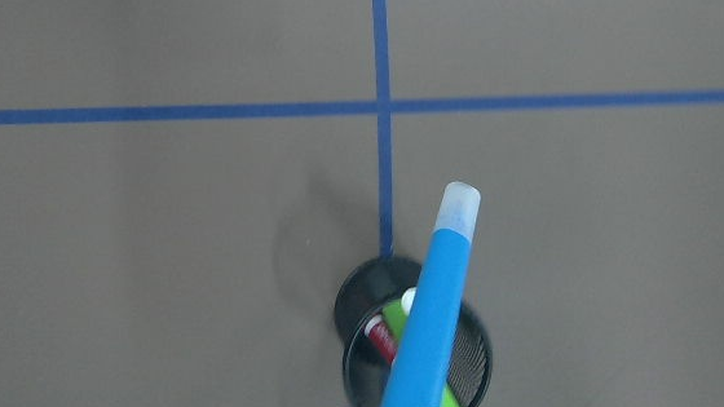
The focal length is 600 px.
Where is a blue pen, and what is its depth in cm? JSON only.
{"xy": [432, 328], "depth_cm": 18.3}
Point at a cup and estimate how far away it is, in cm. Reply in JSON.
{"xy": [466, 359], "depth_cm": 37.8}
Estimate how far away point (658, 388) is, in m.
0.47
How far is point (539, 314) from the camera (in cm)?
46.2
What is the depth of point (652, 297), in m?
0.47
